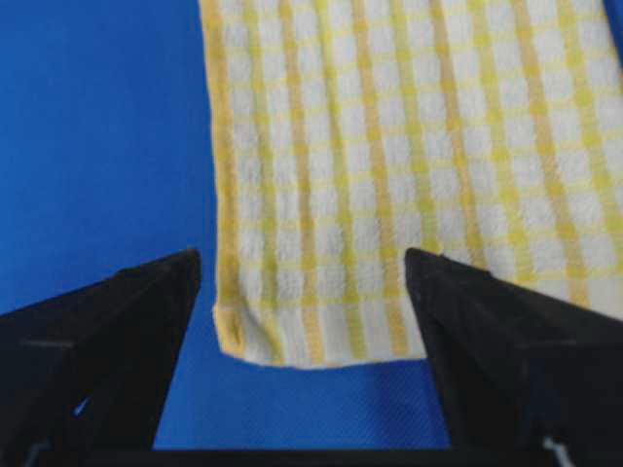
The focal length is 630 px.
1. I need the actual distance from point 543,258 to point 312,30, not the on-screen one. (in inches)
Around 4.4 inches, point to point.
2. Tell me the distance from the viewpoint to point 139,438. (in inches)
4.6 inches, roughly.
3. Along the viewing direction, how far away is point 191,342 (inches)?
I'd say 8.6 inches.
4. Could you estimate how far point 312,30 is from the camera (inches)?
The depth is 8.9 inches.
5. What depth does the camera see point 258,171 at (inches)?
Maybe 8.5 inches.
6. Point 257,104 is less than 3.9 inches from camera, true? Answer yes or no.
No.
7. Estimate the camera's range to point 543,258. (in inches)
The camera is 7.5 inches from point 543,258.
